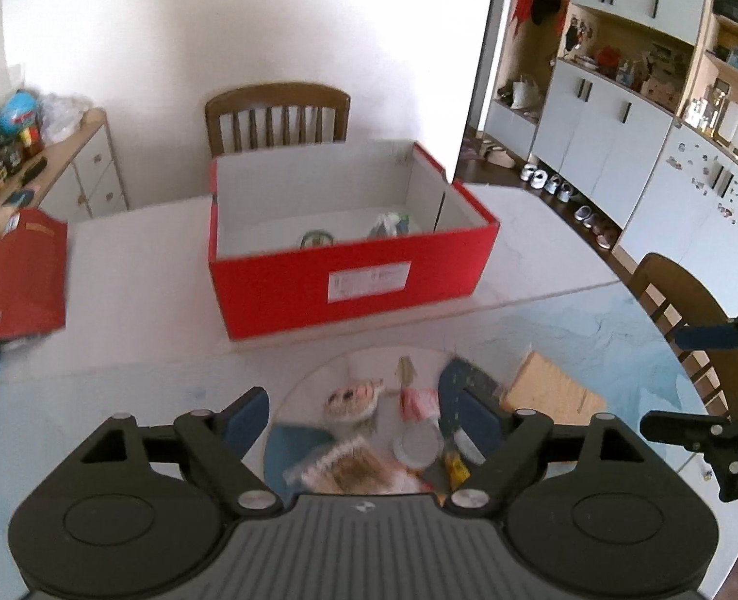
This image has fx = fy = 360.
### How much farther away does the surface at (329, 16) sit than the table located at (150, 371)? I need it in inches. No need to be exact.
21 inches.

### Tell me how far into the scene the round lid-like disc located at (417, 446) sits, measured from the camera. I need it in inches. No need to be exact.
10 inches.

### Out of the open red box located at (349, 278) and the surface at (194, 74), which is closer in?
The open red box located at (349, 278).

### Can you tell me which is farther away, the surface at (502, 296) or the surface at (609, 485)?
The surface at (502, 296).

### What's the depth of the surface at (129, 239) in this frame? I need it in inches. No need to be exact.
17 inches.

### How far into the scene is the surface at (476, 293), counting from the camera? I need it in inches. No need to be exact.
17 inches.

### what depth is the surface at (592, 241) at
I need it in inches. No need to be exact.
77 inches.

